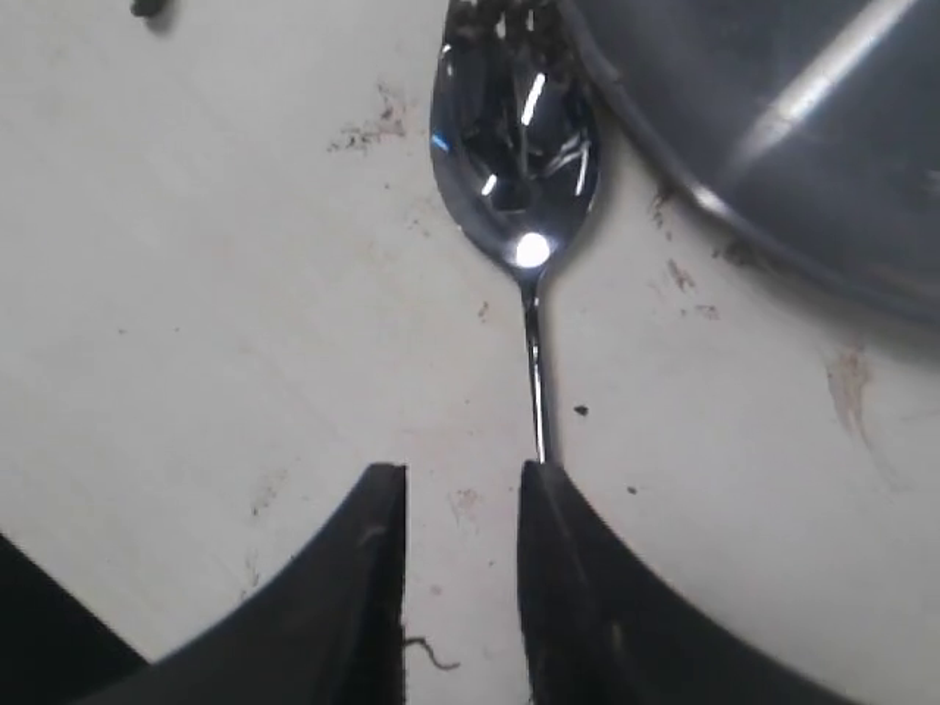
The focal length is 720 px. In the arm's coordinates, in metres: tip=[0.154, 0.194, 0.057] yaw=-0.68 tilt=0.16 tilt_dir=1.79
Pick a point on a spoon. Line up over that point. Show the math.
Spoon: pixel (517, 140)
Going straight down, the gripper lands at: (495, 382)
Error right in the image ~ 0.003 m
Error up in the image ~ 0.059 m
Image right, in the arm's axes = (cos(yaw), sin(yaw)) = (cos(-0.68), sin(-0.68)) = (0.778, -0.629)
Image up, in the arm's axes = (-sin(yaw), cos(yaw)) = (0.629, 0.778)
Move = error right * image right + error up * image up = 0.003 * (0.778, -0.629) + 0.059 * (0.629, 0.778) = (0.039, 0.044) m
New position = tip + move = (0.154, 0.194) + (0.039, 0.044) = (0.193, 0.238) m
Length of the move = sqrt(0.039**2 + 0.044**2) = 0.059 m
Lined up to begin with (within 0.02 m)? 0.059 >= 0.02, so no
